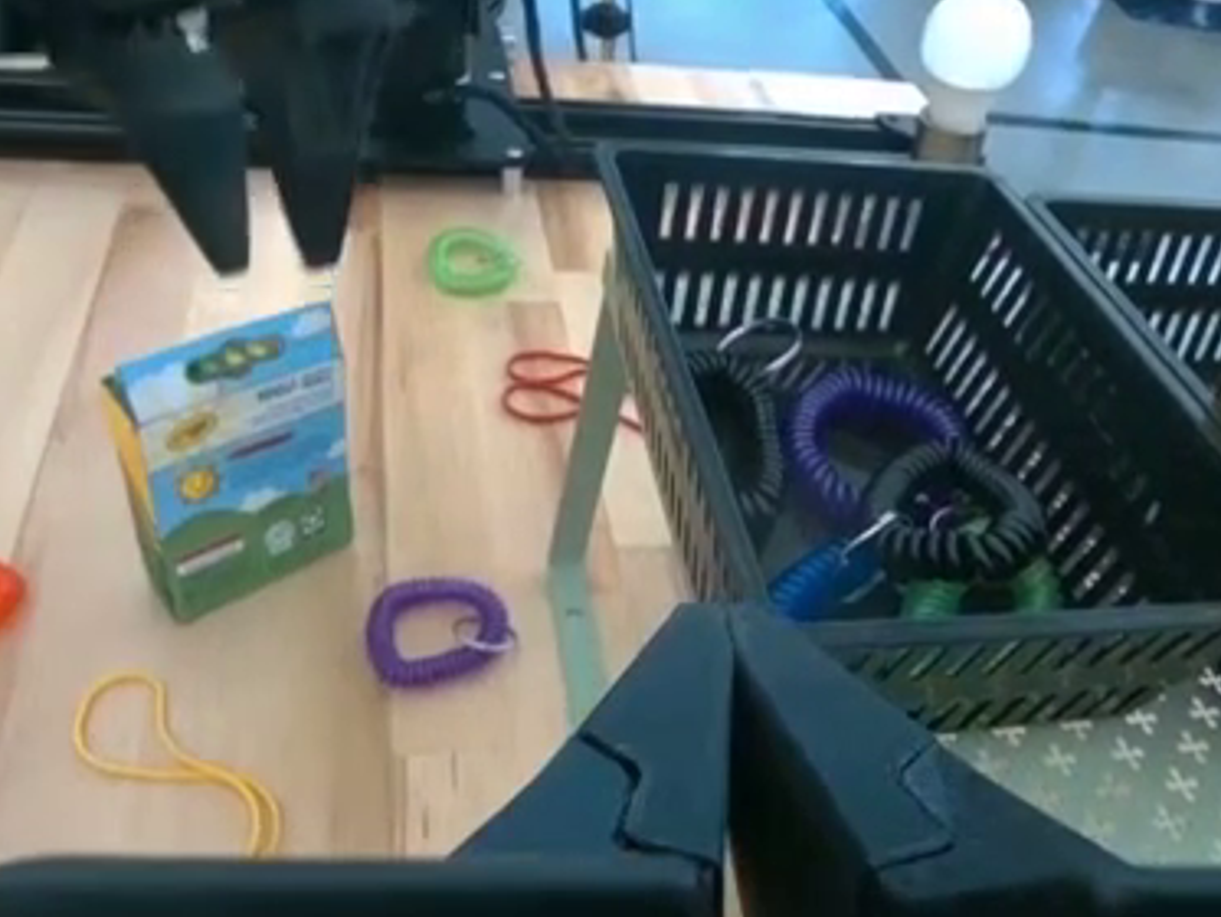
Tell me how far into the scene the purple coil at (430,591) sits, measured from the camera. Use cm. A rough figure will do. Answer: Roughly 41 cm.
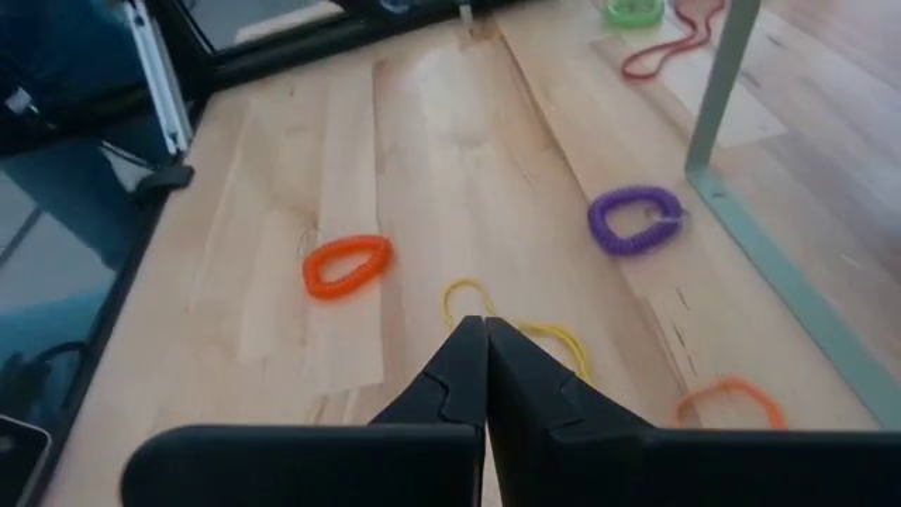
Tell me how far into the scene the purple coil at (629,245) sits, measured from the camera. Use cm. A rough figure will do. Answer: Roughly 25 cm.
